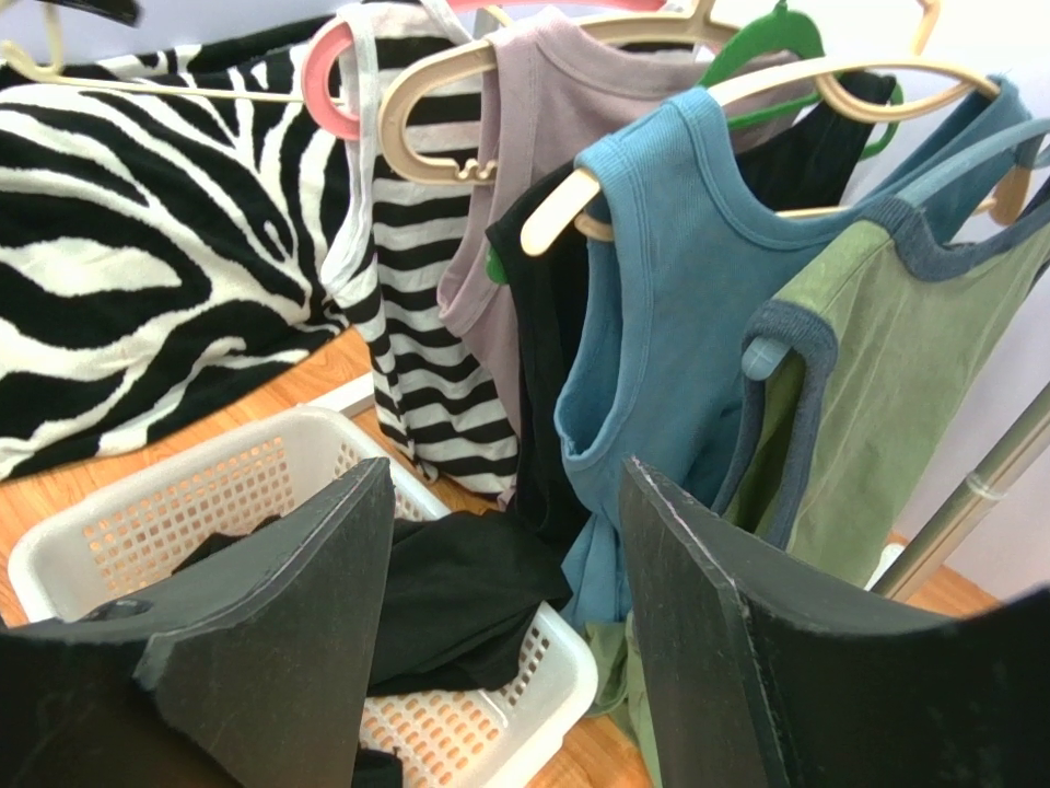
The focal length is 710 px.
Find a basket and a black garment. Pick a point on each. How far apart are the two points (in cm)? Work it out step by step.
Basket: at (477, 740), depth ~ 52.8 cm
Black garment: at (471, 572), depth ~ 51.6 cm
Offset across the image ~ 12.9 cm
Depth offset = 52.8 - 51.6 = 1.2 cm
Straight-line distance = sqrt(offset across the image**2 + depth offset**2) = sqrt(12.9**2 + 1.2**2) = 13.0 cm
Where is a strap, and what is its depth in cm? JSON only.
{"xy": [1030, 129], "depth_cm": 32.8}
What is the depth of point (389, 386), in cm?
57.3
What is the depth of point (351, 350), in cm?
84.5
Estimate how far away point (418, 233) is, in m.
0.53
